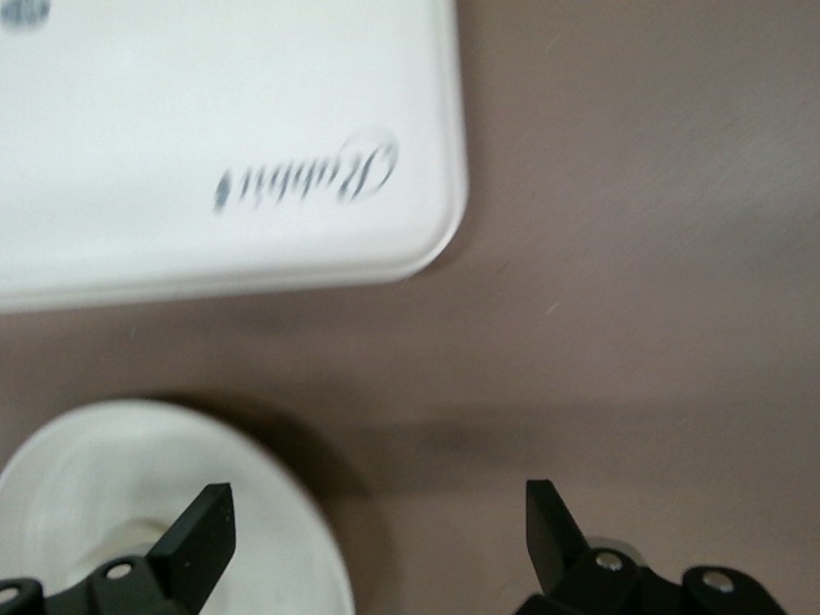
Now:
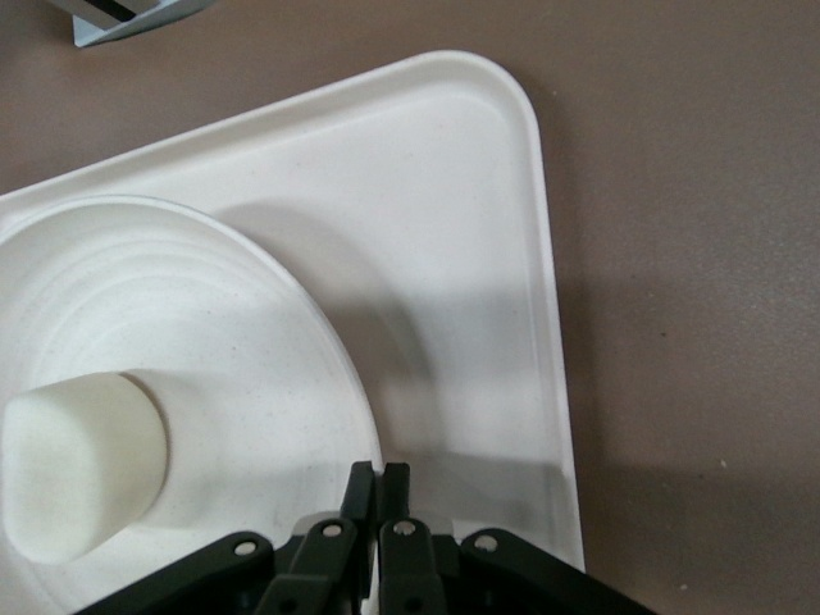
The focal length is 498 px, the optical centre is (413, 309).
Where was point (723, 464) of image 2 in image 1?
[552, 40]
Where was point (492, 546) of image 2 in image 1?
on the gripper
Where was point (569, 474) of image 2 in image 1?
[449, 57]
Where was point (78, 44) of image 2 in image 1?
out of view
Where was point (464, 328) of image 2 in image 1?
out of view
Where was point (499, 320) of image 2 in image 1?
out of view
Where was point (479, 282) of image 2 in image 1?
out of view
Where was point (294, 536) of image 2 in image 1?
on the gripper
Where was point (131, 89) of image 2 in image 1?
out of view
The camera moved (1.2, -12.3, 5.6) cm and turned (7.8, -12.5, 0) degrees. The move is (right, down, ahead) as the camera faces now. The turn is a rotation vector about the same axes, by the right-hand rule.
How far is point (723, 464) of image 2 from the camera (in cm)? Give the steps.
Match in image 1: (552, 40)
Lens distortion: small
With the camera's turn undone = (552, 40) rotated by (-7.8, 12.5, 0) degrees = (665, 103)
Parallax in y = 103 − 464 = -361 px
Pixels from centre = 103 − 309 = -206 px
Depth = (focal length × move down − pixels from centre × move ahead) ÷ parallax = (498 × (-12.3) − (-206) × 5.6) ÷ (-361) = (-6125.4 − (-1153.6)) ÷ (-361) = -4971.8 ÷ (-361) = 13.8 cm
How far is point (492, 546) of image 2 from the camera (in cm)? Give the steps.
Match in image 1: it moves with the camera, so can't triangulate
Estimated depth ≈ 10.6 cm
